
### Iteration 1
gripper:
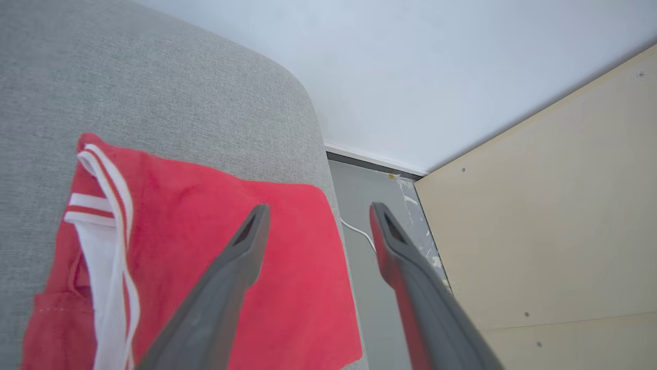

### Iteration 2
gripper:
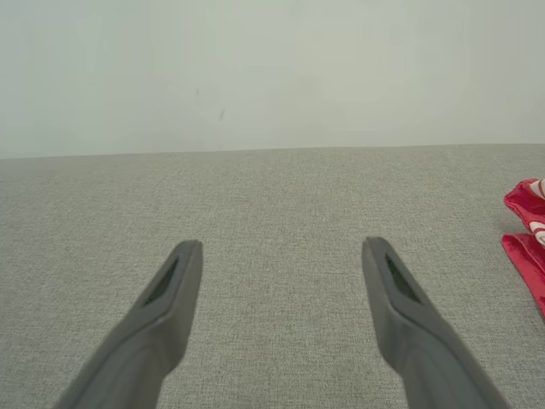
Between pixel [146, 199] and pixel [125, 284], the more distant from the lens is pixel [146, 199].
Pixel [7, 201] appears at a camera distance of 39 centimeters.
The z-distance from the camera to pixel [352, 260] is 27 centimeters.
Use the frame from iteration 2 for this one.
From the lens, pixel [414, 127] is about 61 centimeters away.
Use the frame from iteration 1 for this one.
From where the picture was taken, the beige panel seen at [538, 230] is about 67 centimeters away.
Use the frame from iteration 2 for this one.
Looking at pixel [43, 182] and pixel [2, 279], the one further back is pixel [43, 182].
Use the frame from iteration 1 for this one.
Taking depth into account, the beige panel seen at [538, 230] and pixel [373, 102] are 56 centimeters apart.
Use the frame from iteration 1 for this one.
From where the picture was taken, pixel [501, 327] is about 72 centimeters away.
